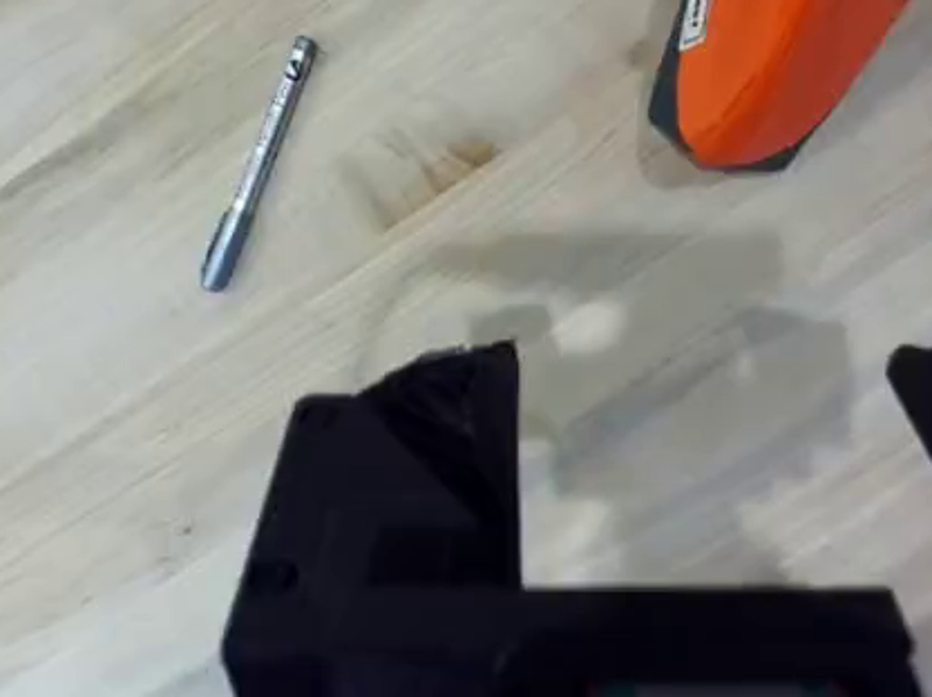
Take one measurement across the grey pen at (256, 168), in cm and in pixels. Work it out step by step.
True size ≈ 14.1 cm
Endpoints: (210, 288), (307, 38)
Size in the image = √((307 - 210)² + (288 - 38)²) = 268 px
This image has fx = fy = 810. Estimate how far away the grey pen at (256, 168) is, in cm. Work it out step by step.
Distance = focal length · true size / size in the image = 810 · 14.1 / 268 = 42.6 cm
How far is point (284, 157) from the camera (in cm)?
43.5
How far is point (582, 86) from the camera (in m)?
0.43
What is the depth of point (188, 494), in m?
0.44
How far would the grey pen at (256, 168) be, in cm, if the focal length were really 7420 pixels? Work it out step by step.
Distance = focal length · true size / size in the image = 7420 · 14.1 / 268 = 390.4 cm
